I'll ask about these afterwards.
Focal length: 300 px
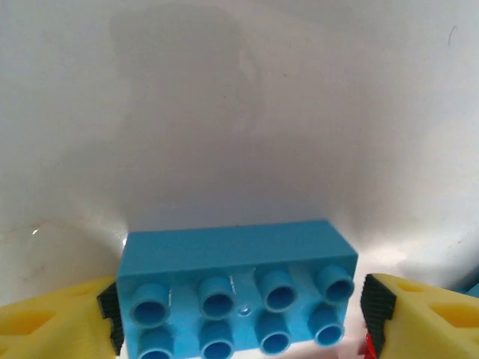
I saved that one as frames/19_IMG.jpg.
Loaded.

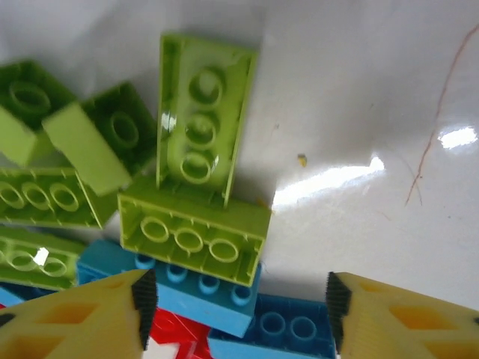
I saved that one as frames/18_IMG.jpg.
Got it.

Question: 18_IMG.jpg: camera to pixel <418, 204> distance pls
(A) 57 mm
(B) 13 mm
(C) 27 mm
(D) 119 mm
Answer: D

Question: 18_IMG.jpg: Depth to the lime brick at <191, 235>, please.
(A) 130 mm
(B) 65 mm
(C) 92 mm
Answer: A

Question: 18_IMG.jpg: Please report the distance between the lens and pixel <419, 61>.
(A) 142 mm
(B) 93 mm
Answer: B

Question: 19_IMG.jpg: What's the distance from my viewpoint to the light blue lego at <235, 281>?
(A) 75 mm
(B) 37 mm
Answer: A

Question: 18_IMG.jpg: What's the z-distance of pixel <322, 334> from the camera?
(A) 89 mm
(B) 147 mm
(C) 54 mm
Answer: B

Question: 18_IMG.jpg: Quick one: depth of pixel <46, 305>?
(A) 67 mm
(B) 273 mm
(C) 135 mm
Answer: A

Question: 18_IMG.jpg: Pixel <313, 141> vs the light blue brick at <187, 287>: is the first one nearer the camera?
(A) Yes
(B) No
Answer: A

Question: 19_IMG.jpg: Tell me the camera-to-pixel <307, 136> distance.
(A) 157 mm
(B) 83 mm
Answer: B

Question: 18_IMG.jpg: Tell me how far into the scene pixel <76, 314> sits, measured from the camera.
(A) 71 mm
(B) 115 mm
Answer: A

